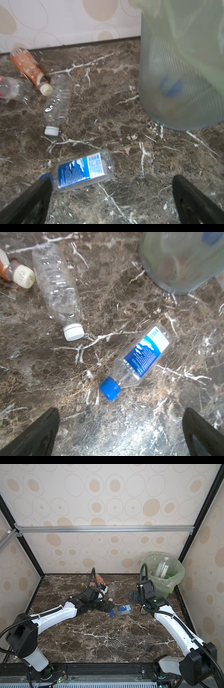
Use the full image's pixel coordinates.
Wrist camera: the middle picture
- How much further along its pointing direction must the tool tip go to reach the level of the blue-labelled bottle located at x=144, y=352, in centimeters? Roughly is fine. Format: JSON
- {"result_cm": 12}
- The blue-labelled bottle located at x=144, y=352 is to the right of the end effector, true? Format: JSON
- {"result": true}
